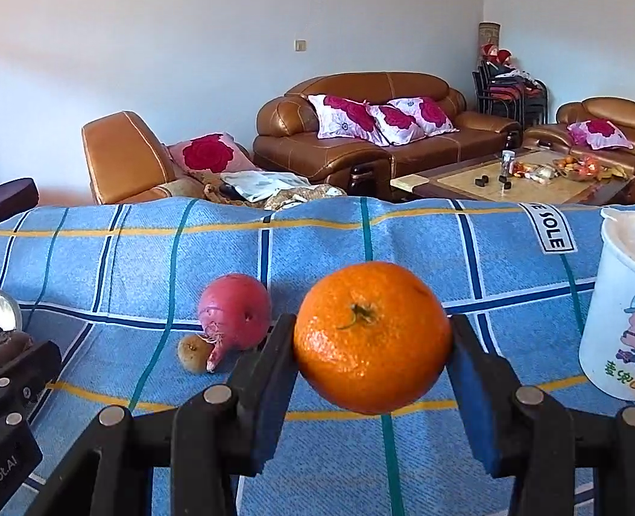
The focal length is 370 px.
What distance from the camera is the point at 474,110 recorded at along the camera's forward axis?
357.4cm

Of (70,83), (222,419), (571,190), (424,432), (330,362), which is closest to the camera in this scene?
(222,419)

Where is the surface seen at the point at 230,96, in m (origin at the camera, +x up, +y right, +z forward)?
(1.111, -0.640, 2.386)

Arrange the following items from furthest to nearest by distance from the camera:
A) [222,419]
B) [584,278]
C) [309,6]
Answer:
[309,6], [584,278], [222,419]

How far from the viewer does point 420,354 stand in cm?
9.3

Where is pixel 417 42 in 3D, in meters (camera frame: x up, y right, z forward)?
(2.083, 0.912, 3.052)

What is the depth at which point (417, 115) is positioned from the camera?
2.575 m

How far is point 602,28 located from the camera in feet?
7.670

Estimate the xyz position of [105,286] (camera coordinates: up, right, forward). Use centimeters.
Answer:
(-2.8, -18.9, 28.9)

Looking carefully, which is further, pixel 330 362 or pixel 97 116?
pixel 97 116

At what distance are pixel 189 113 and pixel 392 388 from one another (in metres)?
2.566

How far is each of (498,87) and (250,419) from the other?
396.0 centimetres

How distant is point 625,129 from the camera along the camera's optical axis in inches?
89.37

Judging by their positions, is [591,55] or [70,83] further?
[591,55]

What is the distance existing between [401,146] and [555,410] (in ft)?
7.859

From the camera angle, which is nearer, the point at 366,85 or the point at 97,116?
the point at 97,116

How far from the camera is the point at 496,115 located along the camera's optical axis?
10.669 ft

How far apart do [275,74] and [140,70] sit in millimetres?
1005

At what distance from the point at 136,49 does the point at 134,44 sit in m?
0.035

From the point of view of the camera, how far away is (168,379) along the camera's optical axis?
22.6cm

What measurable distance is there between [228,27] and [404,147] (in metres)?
1.498

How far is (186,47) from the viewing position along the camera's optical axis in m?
2.072

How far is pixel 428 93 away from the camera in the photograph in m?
2.957
